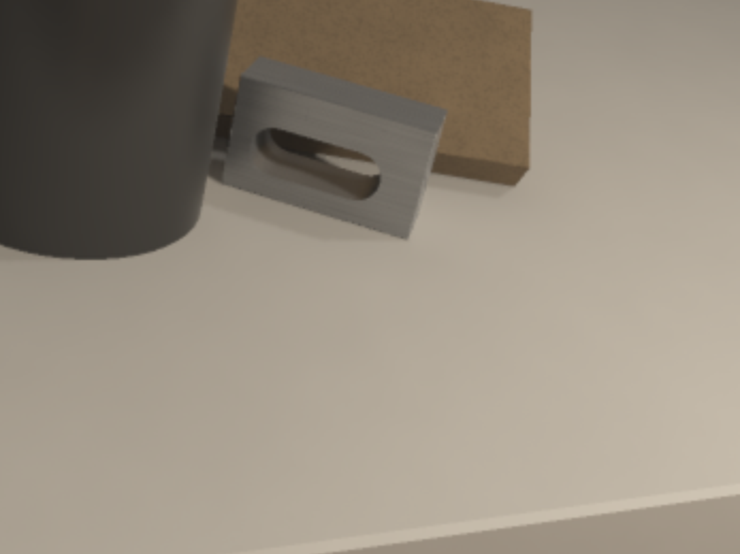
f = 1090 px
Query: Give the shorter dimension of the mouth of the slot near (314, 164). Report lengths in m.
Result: 0.019 m
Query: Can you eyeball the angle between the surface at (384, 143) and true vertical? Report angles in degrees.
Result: 0 deg
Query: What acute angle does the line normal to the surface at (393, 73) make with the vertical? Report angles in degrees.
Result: 37 deg
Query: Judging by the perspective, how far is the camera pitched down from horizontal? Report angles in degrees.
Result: 30 deg
